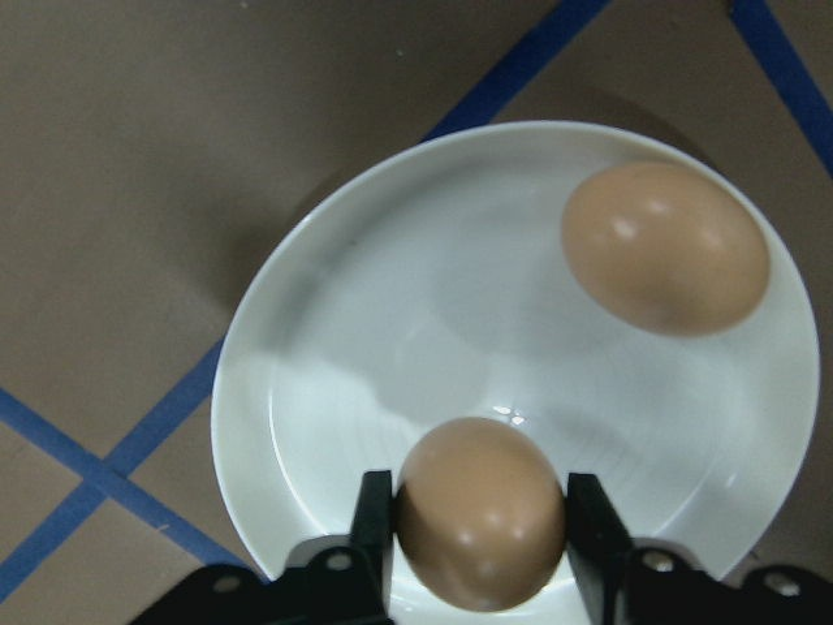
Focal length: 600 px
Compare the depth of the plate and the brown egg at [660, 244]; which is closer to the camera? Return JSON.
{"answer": "brown egg"}
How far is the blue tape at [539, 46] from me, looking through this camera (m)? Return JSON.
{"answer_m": 0.161}
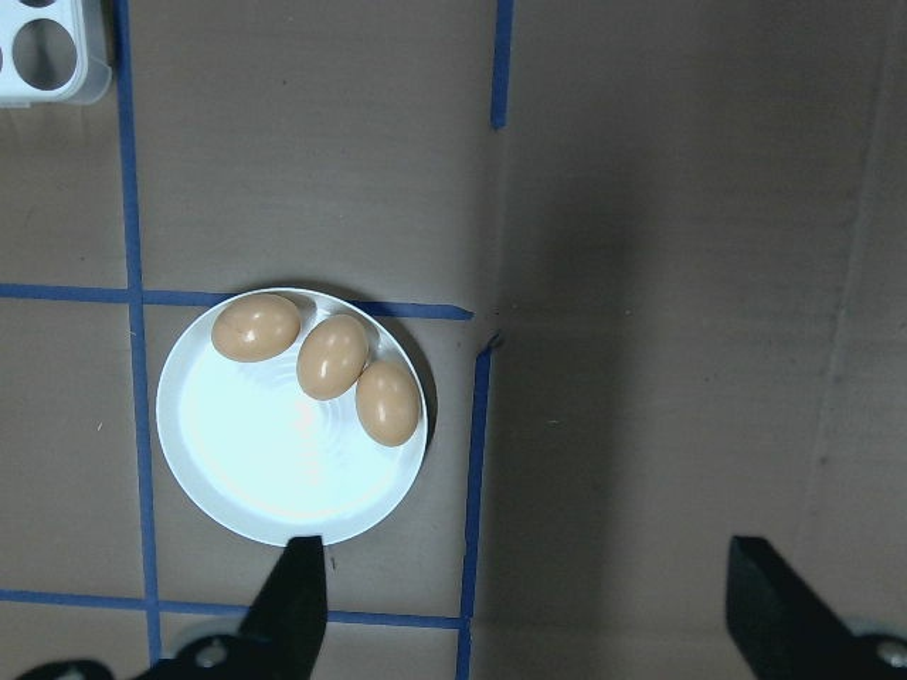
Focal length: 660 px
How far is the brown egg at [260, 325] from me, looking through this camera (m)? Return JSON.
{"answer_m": 0.406}
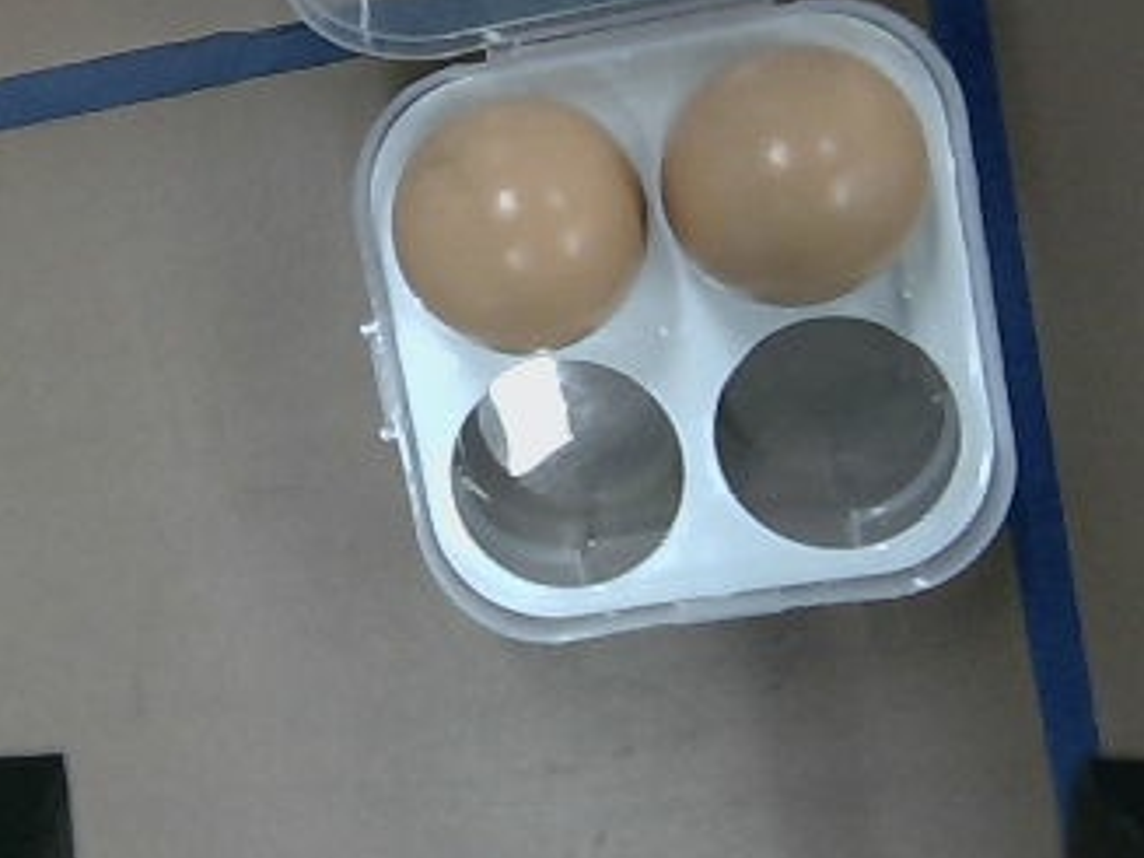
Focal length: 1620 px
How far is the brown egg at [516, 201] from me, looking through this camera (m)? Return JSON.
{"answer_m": 0.246}
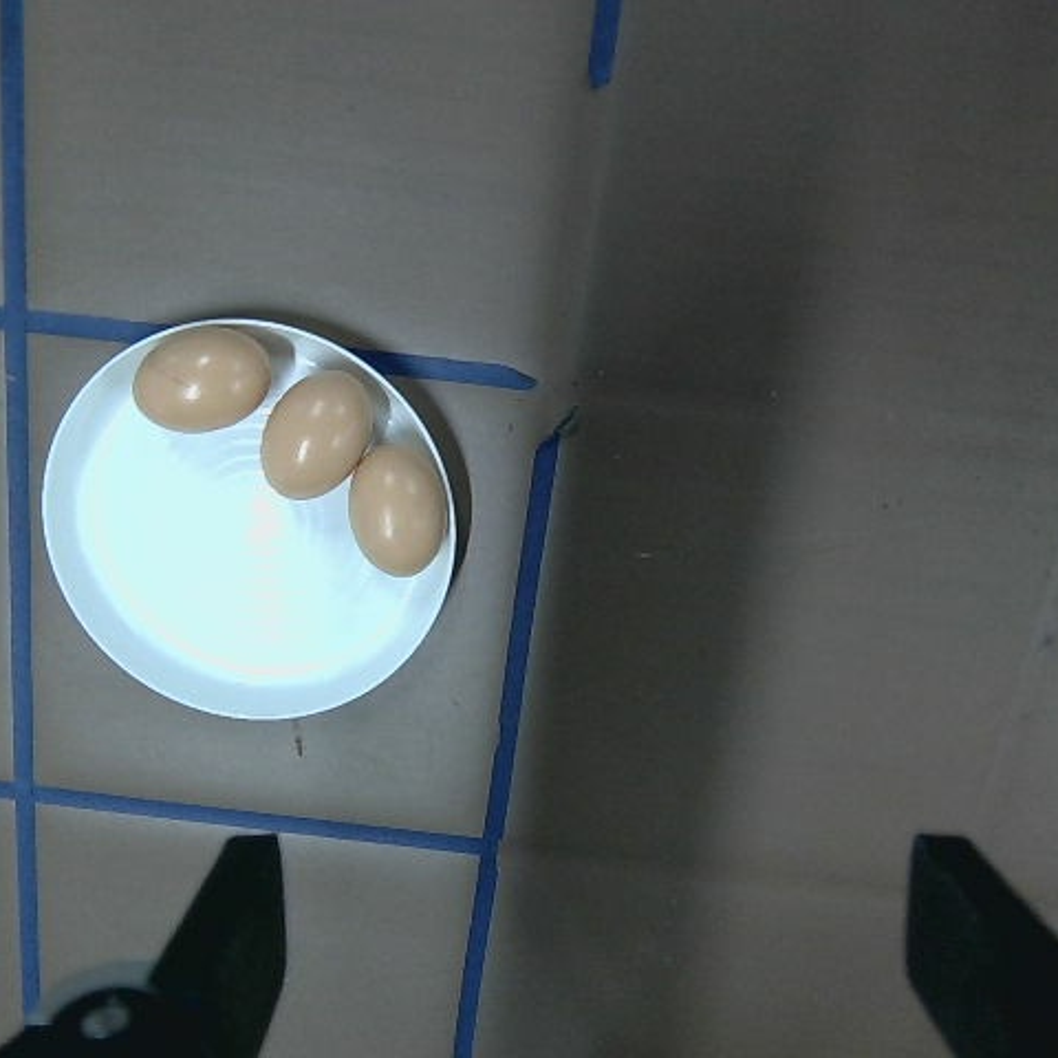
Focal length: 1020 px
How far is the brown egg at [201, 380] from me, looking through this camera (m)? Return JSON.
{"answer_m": 0.409}
